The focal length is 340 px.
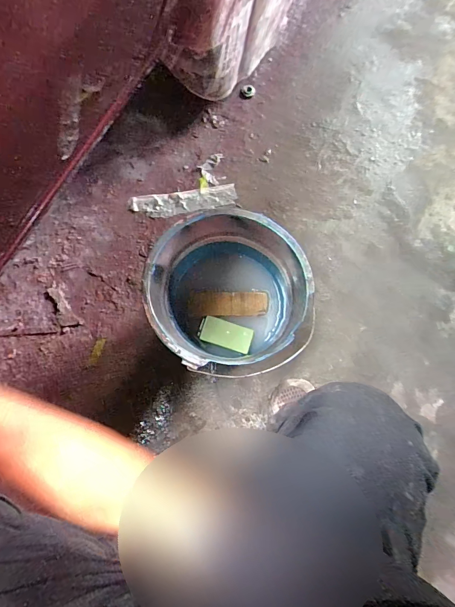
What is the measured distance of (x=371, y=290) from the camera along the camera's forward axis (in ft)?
2.231

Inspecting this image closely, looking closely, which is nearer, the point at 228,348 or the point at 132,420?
the point at 228,348

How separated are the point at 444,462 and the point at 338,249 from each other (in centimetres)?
46.0

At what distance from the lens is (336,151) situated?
810 millimetres

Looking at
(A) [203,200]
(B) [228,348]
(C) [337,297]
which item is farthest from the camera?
(A) [203,200]

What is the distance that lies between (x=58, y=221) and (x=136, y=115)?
308mm

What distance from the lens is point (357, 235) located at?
739 mm

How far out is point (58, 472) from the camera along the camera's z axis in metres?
0.313

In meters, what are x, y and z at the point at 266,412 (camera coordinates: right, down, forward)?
(0.078, 0.222, 0.693)

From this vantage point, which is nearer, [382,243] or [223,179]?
[382,243]

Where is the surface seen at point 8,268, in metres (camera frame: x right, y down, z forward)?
(-0.497, -0.079, 0.775)

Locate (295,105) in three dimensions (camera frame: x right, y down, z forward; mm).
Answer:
(166, -487, 838)

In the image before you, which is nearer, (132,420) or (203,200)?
(132,420)

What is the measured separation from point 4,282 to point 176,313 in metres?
0.433

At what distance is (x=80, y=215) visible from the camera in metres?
0.803

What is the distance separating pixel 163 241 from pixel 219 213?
0.104 m

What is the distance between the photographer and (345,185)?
0.797 meters

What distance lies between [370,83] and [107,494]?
0.985 meters

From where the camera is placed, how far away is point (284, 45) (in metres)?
0.851

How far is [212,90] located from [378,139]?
0.396m

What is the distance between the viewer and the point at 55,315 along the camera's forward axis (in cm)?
76.6

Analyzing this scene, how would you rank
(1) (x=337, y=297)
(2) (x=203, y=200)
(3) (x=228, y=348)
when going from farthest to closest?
(2) (x=203, y=200), (1) (x=337, y=297), (3) (x=228, y=348)

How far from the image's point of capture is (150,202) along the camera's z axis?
817 millimetres
